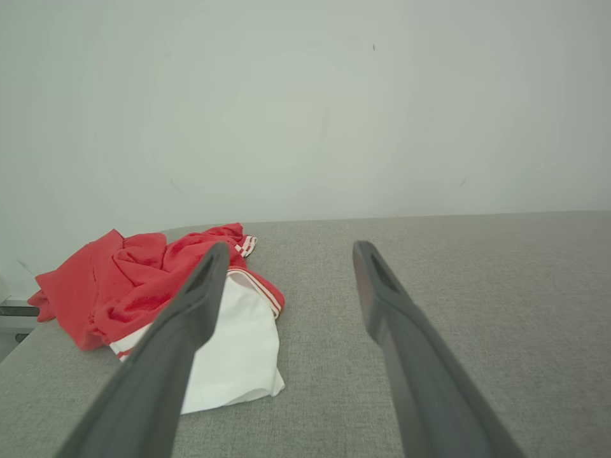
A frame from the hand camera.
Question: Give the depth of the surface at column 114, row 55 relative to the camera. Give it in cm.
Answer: The camera is 55.4 cm from the surface at column 114, row 55.

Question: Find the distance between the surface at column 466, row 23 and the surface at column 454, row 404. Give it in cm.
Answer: Around 64.5 cm.

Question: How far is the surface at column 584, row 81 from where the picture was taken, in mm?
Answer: Close to 558 mm.

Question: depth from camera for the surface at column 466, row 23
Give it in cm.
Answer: That's 52.9 cm.

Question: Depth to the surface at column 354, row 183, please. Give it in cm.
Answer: Maybe 63.8 cm.

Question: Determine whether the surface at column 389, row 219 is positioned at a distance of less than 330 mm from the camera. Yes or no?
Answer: No.

